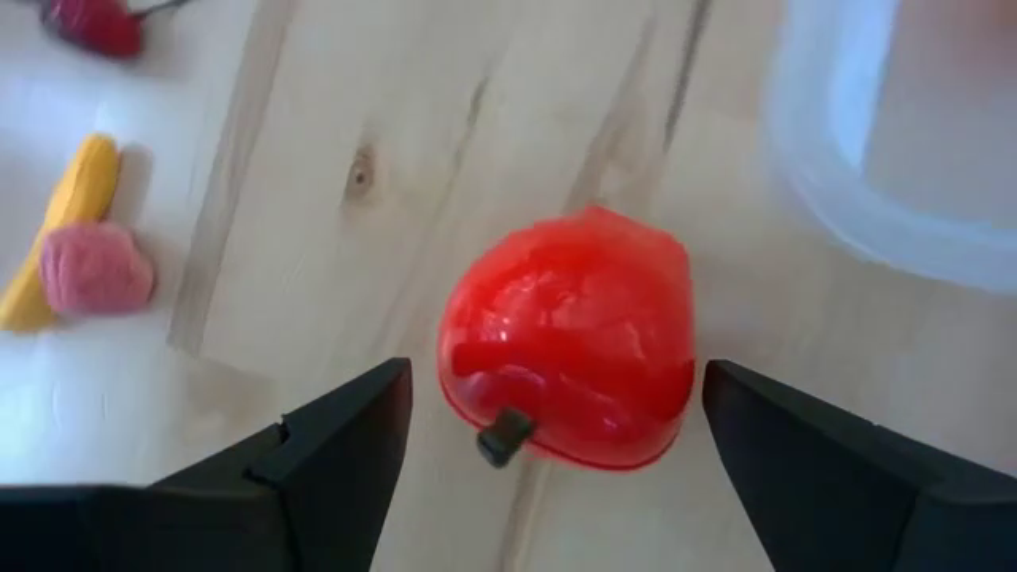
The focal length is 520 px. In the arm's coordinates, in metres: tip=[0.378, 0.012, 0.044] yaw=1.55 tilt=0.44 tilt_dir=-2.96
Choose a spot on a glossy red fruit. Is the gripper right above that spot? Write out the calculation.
Glossy red fruit: at (566, 334)
Going straight down, the gripper lands at: (560, 381)
Offset right in the picture ≈ 0.002 m
Offset up in the picture ≈ 0.010 m
Picture right, in the arm's axes = (cos(yaw), sin(yaw)) = (cos(1.55), sin(1.55)) = (0.021, 1.000)
Picture up, in the arm's axes = (-sin(yaw), cos(yaw)) = (-1.000, 0.021)
Move = offset right × picture right + offset up × picture up = 0.002 × (0.021, 1.000) + 0.010 × (-1.000, 0.021) = (-0.010, 0.002) m
Goal = tip + move = (0.378, 0.012) + (-0.010, 0.002) = (0.368, 0.014) m
Distance to move = √((-0.010)² + 0.002²) = 0.010 m
Lined up (within 0.02 m)? 0.010 < 0.02, so yes
